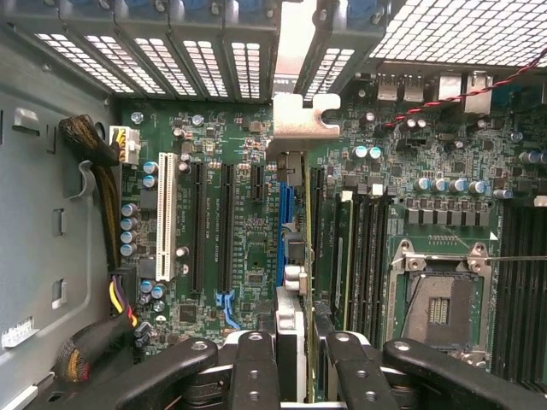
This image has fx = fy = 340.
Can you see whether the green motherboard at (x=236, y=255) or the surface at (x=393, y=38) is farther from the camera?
the green motherboard at (x=236, y=255)

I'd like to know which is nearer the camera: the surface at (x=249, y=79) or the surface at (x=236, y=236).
the surface at (x=249, y=79)

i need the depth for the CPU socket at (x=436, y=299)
244 mm

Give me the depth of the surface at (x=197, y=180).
229 mm

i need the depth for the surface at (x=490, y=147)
241 mm

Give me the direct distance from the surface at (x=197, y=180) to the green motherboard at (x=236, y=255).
59 mm

